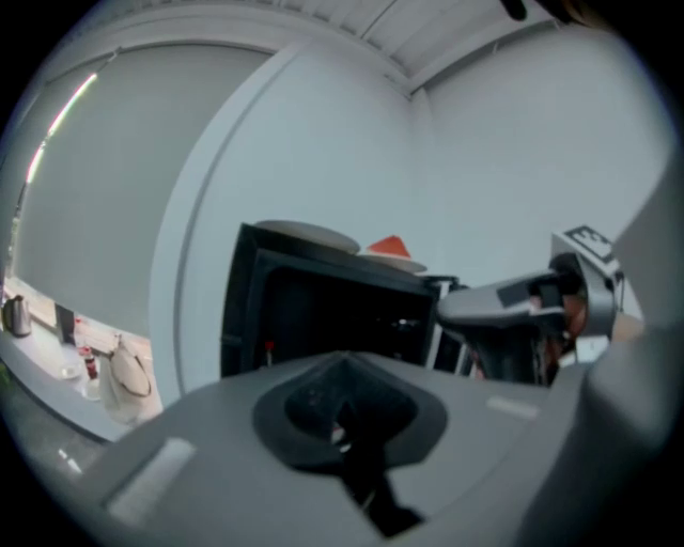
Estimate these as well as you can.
How far is the spot at (383, 183) from me, looking through this camera? No need to be exact. Write numbers in words. -> Seventy-two centimetres.
Along the viewing direction, how far away is the spot at (317, 127)? No need to be exact. Write numbers in words. -> Fifty-six centimetres.
For the spot at (402, 251) and the spot at (352, 123), whose distance to the camera is larger? -> The spot at (352, 123).
Estimate the distance between the camera and the spot at (399, 246). No need to be exact. Write numbers in words. -> Twenty-nine centimetres.
Which of the spot at (247, 332) and the spot at (228, 178) is the camera farther from? -> The spot at (228, 178).
dist the spot at (317, 127) to the spot at (402, 251)? No need to be exact. Write numbers in words. -> Seventy centimetres.
From the spot at (228, 178), how far is the spot at (247, 332)? No need to be exact. Write numbers in words. -> Fifty-four centimetres.
